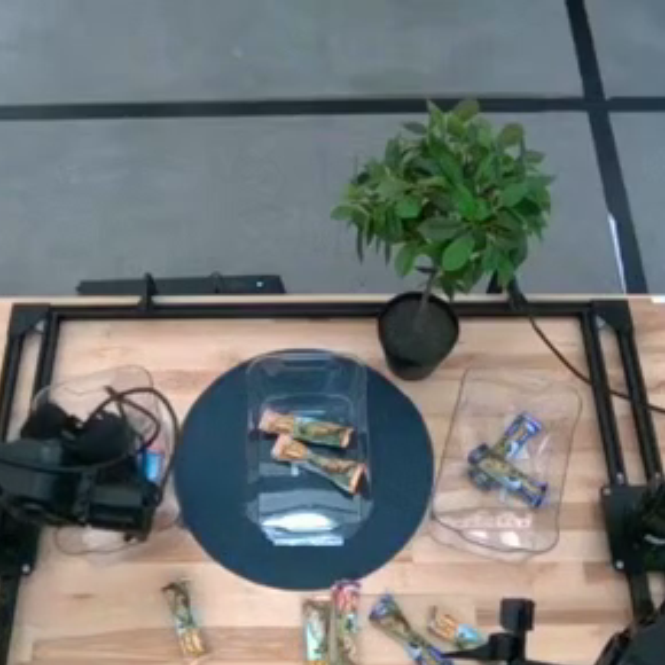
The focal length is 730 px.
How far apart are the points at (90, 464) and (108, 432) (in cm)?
7.0
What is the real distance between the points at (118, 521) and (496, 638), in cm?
43.3
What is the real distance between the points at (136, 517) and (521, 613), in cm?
42.9
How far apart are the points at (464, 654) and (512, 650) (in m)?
0.058
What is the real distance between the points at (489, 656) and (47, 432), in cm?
58.2
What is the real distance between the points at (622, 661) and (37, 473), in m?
0.594
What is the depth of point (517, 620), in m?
0.773
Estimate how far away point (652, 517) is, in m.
0.892
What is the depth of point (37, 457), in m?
0.757
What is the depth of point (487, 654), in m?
0.782
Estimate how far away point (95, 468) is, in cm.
81.6
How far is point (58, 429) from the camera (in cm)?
90.1
